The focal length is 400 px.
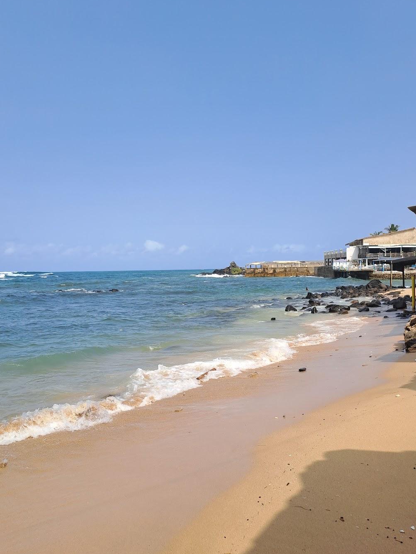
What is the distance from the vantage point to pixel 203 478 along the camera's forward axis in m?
4.17

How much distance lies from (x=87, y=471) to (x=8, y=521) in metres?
1.06

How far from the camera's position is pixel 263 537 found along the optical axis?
2.97m

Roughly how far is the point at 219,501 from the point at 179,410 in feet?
10.8

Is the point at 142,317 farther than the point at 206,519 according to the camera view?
Yes

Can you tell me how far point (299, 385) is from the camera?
7.88 m

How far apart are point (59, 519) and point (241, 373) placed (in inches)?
239

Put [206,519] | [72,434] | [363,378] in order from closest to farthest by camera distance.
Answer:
1. [206,519]
2. [72,434]
3. [363,378]

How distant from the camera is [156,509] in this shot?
3631mm

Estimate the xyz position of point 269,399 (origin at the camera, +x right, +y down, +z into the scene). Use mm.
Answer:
(1106, 2220, 7057)

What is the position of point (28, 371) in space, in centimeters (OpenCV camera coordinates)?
(-464, 247, 1016)

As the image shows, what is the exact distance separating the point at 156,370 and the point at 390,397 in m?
5.48

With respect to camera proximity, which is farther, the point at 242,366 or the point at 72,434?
the point at 242,366

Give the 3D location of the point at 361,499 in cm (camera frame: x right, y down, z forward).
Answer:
(130, 188, 328)

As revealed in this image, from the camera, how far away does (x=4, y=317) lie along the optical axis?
22323 millimetres

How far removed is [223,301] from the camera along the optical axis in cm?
3286

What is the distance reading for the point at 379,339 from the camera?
12.7m

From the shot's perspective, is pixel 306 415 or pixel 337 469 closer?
pixel 337 469

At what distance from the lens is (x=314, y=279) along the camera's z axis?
70771mm

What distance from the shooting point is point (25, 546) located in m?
3.27

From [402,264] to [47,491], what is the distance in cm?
2104

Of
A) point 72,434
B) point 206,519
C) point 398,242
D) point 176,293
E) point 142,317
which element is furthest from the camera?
point 398,242

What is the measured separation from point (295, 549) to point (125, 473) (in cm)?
235
